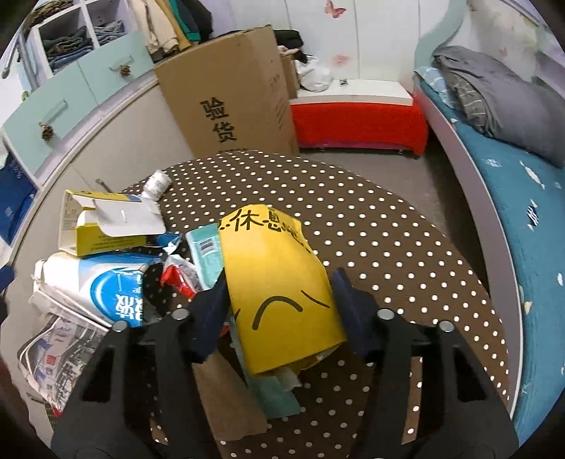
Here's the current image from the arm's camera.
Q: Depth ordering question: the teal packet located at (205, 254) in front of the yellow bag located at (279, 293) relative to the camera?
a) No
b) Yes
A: a
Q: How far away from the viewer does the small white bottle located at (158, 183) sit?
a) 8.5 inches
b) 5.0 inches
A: a
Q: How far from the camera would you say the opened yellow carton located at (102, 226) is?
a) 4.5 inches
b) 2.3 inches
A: a
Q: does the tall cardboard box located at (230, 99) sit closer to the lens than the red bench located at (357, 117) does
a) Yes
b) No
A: a
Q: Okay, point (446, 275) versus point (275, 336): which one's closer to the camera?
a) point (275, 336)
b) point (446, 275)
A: a
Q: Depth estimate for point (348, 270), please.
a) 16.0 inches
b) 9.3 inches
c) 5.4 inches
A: c
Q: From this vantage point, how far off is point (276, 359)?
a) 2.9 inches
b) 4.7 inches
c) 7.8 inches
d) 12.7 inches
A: a
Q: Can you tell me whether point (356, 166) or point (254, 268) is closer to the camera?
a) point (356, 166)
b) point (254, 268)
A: b
